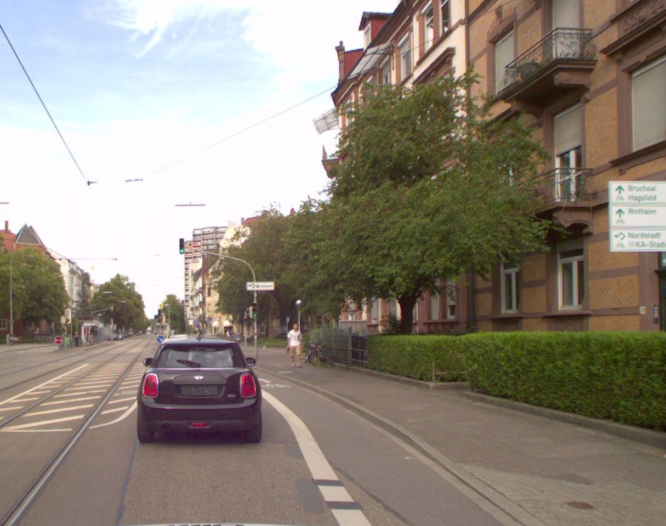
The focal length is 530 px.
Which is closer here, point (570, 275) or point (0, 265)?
point (570, 275)

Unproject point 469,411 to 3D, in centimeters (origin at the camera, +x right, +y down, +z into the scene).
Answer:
(217, 253, 972)

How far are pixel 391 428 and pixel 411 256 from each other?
613 cm

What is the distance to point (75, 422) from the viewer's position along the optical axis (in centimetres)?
812

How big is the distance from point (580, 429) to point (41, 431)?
25.6 feet

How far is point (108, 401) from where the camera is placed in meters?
11.0

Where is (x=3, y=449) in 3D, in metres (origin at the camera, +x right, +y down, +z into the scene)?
(-4.38, 2.44, 6.08)

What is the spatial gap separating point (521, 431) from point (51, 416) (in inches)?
303

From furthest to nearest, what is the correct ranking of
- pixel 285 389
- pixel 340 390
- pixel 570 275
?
pixel 570 275, pixel 285 389, pixel 340 390

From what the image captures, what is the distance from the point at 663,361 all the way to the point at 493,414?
2.79m

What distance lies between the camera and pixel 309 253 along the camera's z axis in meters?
16.5

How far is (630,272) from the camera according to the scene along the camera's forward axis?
50.0ft

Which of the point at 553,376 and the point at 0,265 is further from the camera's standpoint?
the point at 0,265

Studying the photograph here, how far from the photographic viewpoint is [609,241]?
6856 millimetres

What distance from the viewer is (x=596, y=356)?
8064mm

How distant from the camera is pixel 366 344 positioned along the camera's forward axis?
56.3 ft

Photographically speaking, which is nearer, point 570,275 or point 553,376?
point 553,376

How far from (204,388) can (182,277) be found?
57.5 metres

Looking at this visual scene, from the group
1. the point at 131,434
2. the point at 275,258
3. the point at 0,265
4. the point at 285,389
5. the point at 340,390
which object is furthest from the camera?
the point at 0,265

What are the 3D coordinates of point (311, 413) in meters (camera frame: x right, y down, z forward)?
(-0.45, 2.75, 9.80)

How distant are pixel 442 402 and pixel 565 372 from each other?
277cm

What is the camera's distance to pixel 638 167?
15232mm

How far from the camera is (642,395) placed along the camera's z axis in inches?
293
